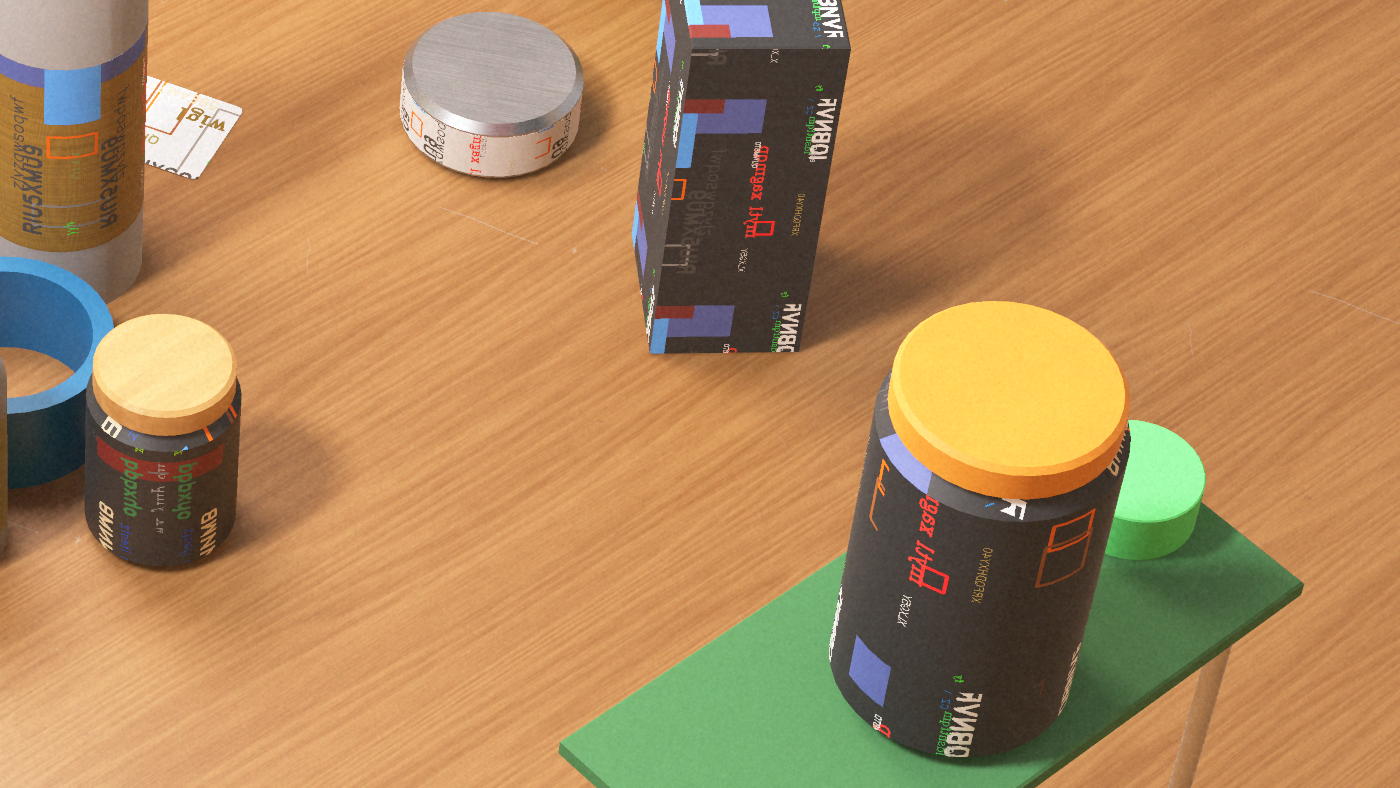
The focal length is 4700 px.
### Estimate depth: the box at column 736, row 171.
205 cm

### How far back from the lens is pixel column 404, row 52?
225 cm

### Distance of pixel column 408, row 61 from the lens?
220 cm

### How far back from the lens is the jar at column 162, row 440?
195 cm

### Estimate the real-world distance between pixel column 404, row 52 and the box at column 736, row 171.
26 cm

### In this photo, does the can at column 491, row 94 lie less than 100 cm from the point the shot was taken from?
no

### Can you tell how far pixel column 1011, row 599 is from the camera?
152 cm

